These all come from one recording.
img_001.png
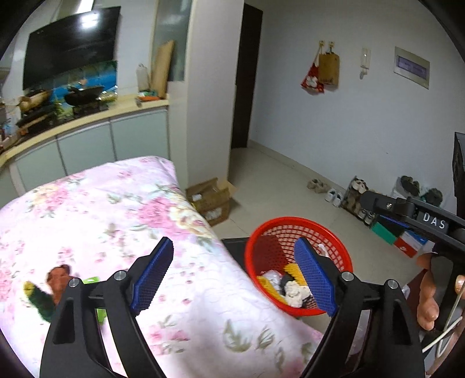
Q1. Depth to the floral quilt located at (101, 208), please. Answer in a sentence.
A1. I'd say 29 centimeters.

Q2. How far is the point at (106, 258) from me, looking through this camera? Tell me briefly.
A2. 21 centimeters.

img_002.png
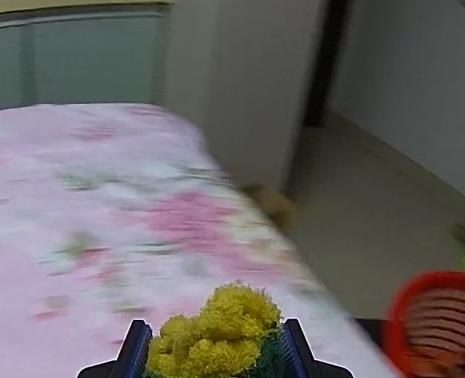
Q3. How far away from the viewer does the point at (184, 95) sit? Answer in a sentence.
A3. It's 110 centimeters away.

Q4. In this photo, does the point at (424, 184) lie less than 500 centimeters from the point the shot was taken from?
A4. yes

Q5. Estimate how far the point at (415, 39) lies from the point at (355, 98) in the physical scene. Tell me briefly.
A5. Straight line: 55 centimeters.

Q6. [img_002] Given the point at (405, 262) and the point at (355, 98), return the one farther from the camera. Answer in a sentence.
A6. The point at (355, 98) is farther.

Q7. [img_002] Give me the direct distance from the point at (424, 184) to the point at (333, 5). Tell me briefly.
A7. roughly 109 centimeters

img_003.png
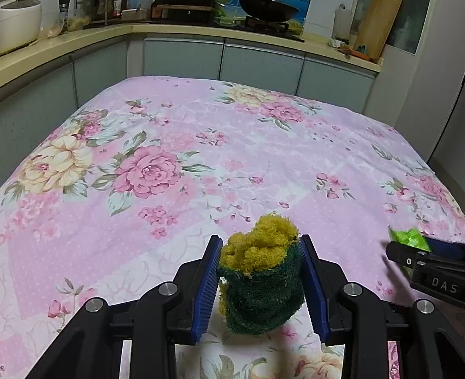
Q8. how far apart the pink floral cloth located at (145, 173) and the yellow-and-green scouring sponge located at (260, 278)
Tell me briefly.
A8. Around 20 centimeters.

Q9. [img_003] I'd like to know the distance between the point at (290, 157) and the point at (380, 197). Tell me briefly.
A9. approx 13 centimeters

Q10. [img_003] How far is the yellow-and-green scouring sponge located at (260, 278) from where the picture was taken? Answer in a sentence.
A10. It's 9 centimeters away.

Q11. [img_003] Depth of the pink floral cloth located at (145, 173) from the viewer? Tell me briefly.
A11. Roughly 25 centimeters from the viewpoint.

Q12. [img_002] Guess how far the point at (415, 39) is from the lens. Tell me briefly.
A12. Close to 194 centimeters.

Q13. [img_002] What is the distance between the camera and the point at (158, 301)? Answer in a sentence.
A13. That's 25 centimeters.

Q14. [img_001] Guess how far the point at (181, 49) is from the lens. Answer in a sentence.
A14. It's roughly 72 centimeters from the lens.

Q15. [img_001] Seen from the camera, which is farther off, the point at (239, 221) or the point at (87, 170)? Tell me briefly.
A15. The point at (239, 221), by depth.

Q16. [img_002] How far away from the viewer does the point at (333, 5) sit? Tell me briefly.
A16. About 215 centimeters.

